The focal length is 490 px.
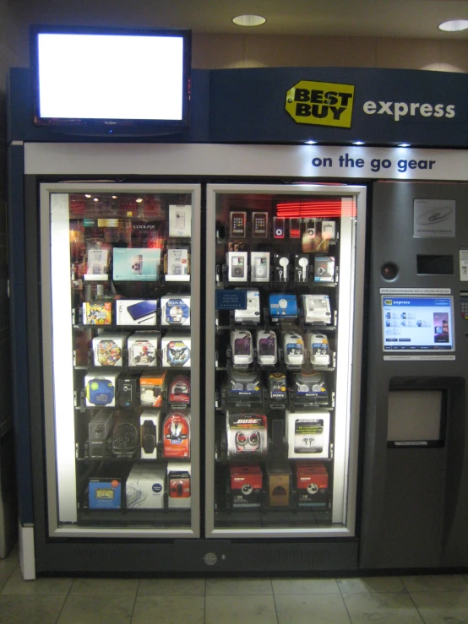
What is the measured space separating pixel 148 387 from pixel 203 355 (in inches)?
19.2

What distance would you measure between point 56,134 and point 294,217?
1279 millimetres

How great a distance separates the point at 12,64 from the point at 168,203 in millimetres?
1353

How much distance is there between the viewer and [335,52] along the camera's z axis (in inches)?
144

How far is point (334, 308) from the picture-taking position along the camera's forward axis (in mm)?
2738

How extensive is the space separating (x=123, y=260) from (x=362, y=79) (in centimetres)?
152

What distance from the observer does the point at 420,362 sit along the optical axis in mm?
2500

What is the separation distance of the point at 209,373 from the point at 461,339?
1295mm

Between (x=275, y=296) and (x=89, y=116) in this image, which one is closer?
(x=89, y=116)

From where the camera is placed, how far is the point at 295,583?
2.63m

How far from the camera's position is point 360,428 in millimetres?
2621

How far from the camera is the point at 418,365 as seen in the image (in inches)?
98.4

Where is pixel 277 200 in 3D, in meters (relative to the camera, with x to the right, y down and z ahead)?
(0.24, -0.62, 2.73)

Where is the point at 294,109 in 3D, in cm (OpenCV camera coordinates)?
(29, -97, 237)

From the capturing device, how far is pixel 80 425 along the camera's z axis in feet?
9.57

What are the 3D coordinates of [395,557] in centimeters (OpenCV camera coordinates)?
(86, 131, 263)

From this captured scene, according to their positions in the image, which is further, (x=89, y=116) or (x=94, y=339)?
(x=94, y=339)

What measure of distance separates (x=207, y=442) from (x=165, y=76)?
1.81 meters

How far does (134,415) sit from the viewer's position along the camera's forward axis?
2980mm

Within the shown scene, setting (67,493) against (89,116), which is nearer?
(89,116)

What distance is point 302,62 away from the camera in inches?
145
